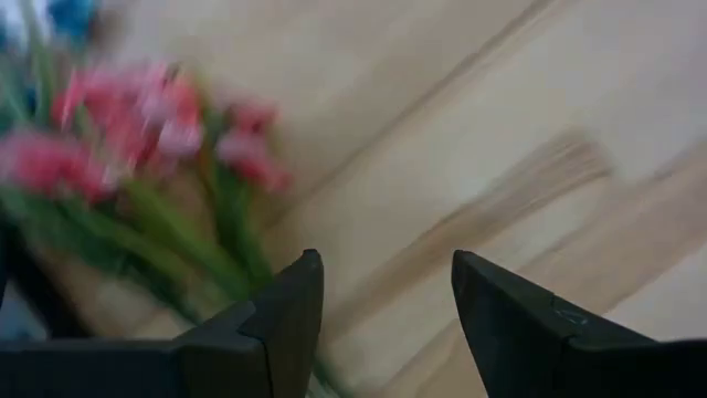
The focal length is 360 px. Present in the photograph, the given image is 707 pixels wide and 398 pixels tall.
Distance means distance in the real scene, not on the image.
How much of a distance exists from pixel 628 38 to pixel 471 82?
0.08 metres

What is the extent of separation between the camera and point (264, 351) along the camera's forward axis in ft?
0.19

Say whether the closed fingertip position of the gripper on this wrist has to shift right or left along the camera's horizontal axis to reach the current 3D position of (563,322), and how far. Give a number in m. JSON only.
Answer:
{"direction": "right", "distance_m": 0.027}

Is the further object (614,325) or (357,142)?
(357,142)

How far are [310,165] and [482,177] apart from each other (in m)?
0.09

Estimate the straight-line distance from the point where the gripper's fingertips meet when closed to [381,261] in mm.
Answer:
80

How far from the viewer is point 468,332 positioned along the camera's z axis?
94mm

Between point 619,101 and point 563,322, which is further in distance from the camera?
point 619,101

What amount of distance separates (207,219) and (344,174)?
0.256 feet

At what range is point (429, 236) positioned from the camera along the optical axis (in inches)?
7.32

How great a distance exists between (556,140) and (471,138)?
0.04 metres

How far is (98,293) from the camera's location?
0.663 ft

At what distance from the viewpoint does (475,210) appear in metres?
0.18

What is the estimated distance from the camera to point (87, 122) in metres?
0.14

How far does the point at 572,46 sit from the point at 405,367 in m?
0.18

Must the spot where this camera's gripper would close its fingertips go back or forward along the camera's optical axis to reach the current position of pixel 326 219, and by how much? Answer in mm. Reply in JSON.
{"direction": "forward", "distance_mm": 81}

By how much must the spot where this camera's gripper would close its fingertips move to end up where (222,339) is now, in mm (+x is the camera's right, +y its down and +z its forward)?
(-31, 3, -53)

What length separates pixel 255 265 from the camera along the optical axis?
0.19m

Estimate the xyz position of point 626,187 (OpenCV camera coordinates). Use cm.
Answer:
(13.4, -0.7, 17.6)

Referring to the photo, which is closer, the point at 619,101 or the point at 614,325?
the point at 614,325

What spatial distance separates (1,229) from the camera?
18.3cm

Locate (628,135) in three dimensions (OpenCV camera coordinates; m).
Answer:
(0.134, -0.033, 0.175)

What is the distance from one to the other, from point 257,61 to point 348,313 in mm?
143

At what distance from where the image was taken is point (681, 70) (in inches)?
6.77

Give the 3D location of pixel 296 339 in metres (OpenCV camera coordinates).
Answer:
(-0.013, 0.029, 0.076)
